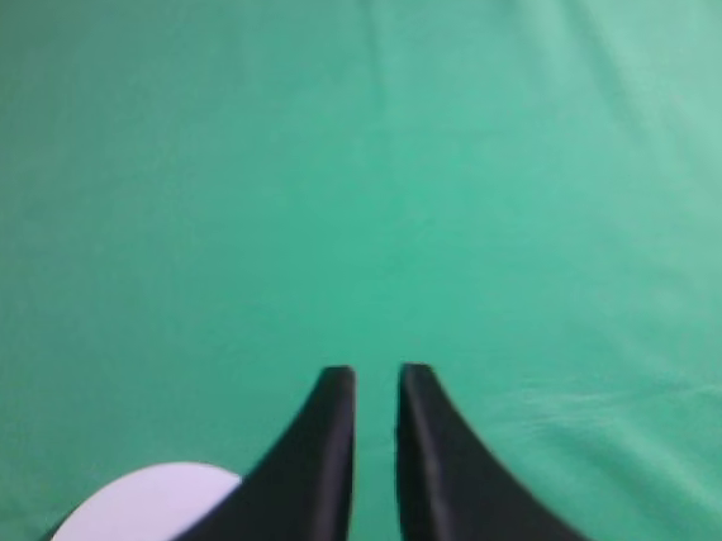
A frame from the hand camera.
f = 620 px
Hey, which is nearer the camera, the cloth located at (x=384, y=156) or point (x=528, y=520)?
point (x=528, y=520)
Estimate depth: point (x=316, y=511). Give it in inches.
2.8 inches
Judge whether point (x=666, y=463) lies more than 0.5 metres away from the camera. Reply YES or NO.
NO
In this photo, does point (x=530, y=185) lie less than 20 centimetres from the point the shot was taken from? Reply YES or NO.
NO
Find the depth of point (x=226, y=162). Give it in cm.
34.0 centimetres
